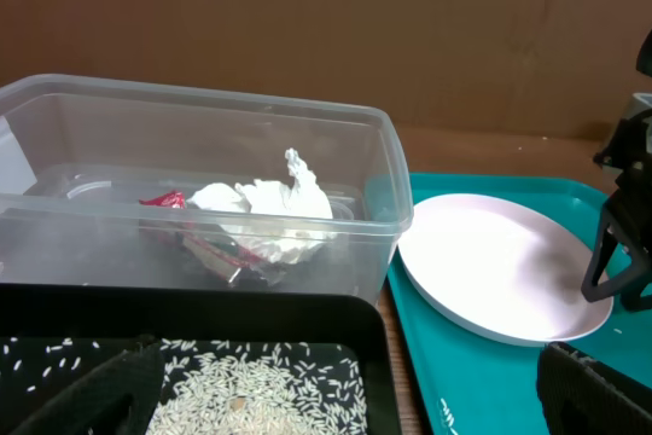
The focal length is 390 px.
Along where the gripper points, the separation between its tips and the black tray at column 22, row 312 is 119 mm.
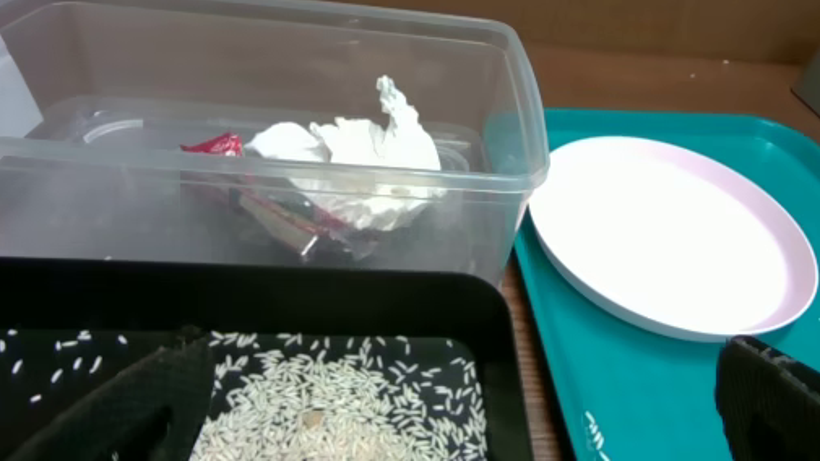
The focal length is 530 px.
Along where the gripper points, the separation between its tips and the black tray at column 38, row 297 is 120 mm.
